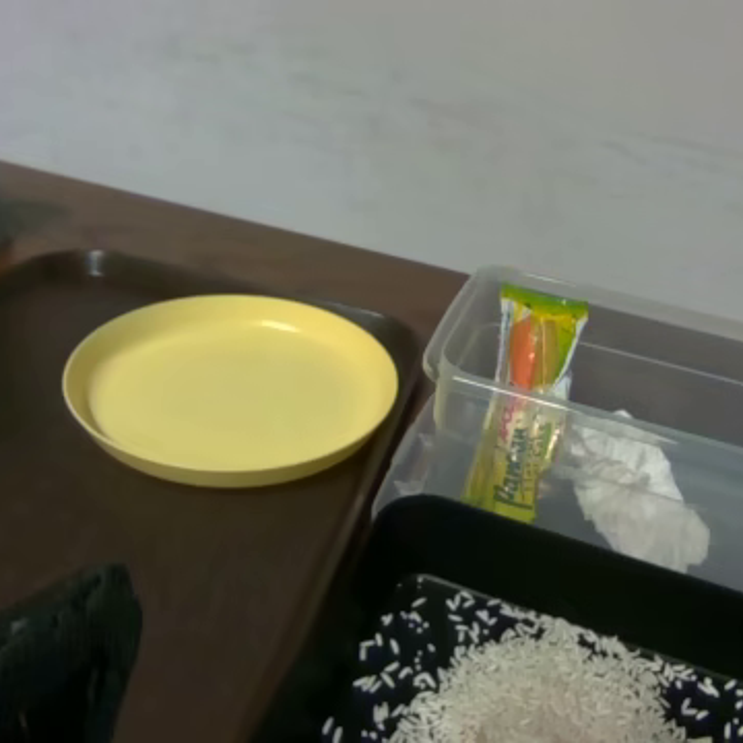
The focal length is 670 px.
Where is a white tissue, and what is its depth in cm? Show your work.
Position in the image: (632, 502)
Endpoints: (591, 521), (671, 475)
Size in the image = sqrt((671 - 591)^2 + (521 - 475)^2) = 92 px
Real size ≈ 4.5 cm
Distance = focal length * real size / size in the image = 670 * 4.5 / 92 = 32.8 cm
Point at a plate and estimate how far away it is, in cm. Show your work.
Position in the image: (228, 389)
Endpoints: (65, 391), (395, 391)
Size in the image = 395 - 65 = 330 px
Real size ≈ 17.9 cm
Distance = focal length * real size / size in the image = 670 * 17.9 / 330 = 36.3 cm
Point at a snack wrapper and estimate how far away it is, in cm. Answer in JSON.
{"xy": [545, 318], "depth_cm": 35.1}
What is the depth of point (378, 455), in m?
0.363
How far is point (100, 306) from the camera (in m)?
0.467
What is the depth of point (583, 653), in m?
0.282
